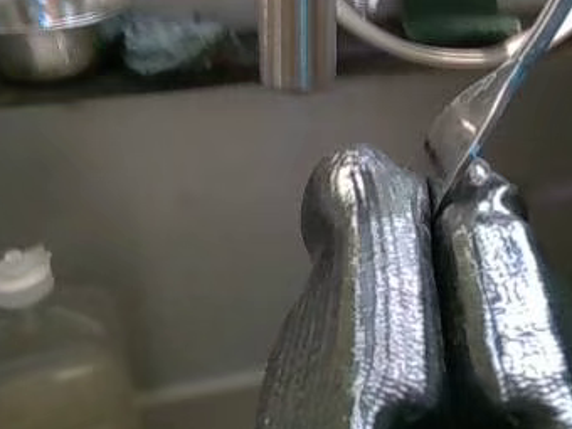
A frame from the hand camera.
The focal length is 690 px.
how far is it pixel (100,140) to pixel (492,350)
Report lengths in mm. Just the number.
349

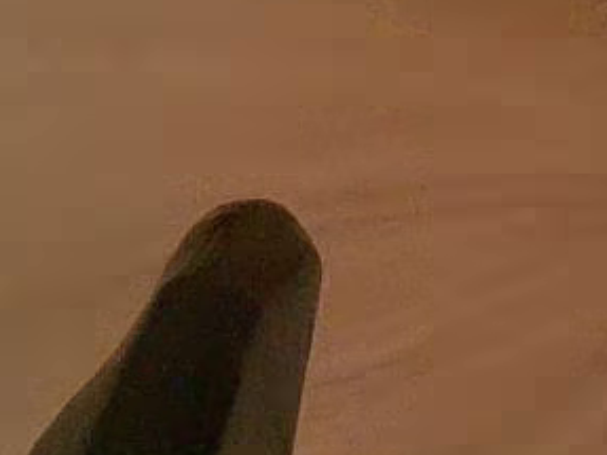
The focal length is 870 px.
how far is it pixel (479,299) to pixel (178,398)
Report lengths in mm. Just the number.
376

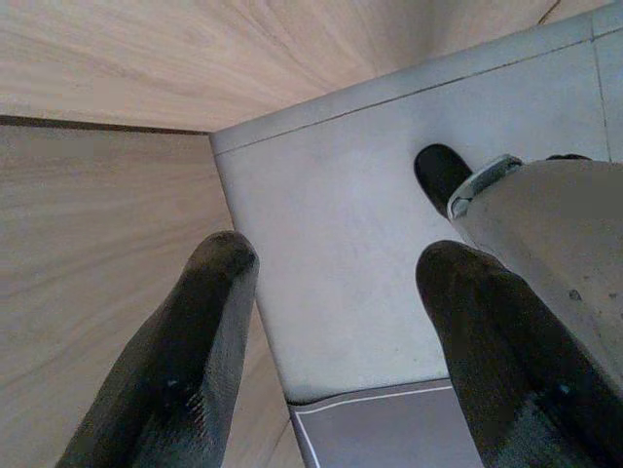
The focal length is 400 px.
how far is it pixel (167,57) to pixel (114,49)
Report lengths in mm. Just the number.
42

